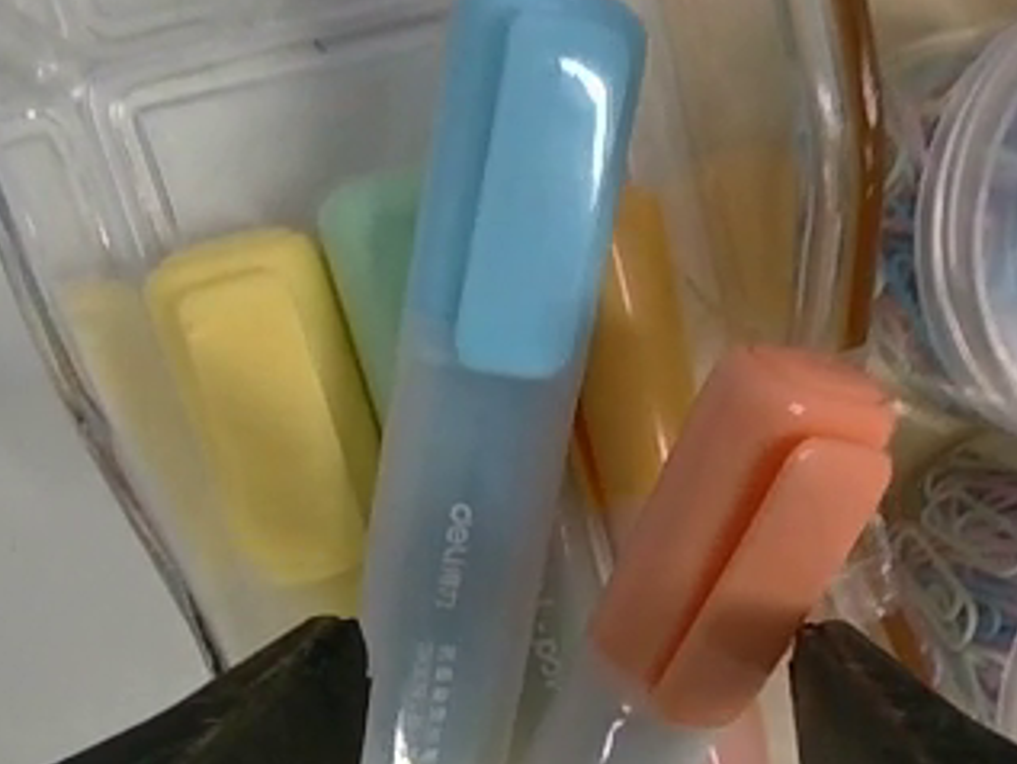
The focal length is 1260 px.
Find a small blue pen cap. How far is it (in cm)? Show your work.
Pixel: (543, 52)
Opposite edges: (431, 159), (621, 191)
Size in pixels = √((621 - 431)² + (191 - 159)²) = 193 px
True size ≈ 2.1 cm
Depth = focal length × true size / size in pixels = 1260 × 2.1 / 193 = 13.7 cm
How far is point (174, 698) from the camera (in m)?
0.19
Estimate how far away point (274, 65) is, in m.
0.17
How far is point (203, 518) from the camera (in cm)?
18.0
